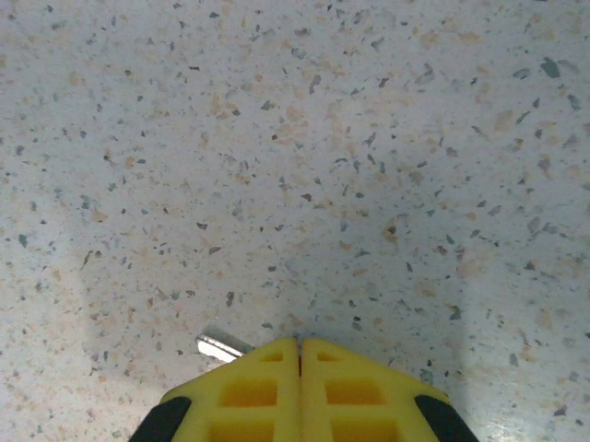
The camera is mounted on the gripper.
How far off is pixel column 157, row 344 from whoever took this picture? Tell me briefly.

Estimated at 0.107 m.

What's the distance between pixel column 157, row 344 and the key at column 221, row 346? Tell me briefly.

Approximately 0.021 m.

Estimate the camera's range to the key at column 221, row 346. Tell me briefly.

Depth: 0.102 m.

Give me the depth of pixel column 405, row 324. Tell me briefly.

Looks like 0.091 m.

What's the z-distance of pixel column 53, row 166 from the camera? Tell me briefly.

Somewhere near 0.112 m.

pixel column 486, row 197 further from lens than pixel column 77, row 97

No.

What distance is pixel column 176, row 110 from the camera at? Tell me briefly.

The camera is 0.102 m from pixel column 176, row 110.

